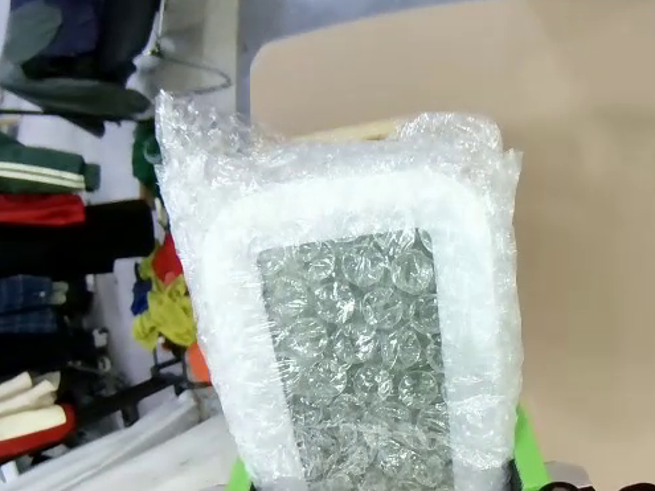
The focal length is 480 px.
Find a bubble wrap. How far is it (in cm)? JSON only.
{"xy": [348, 267], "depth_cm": 10.2}
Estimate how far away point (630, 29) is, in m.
0.357
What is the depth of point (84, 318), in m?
2.333
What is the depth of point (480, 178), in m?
0.099
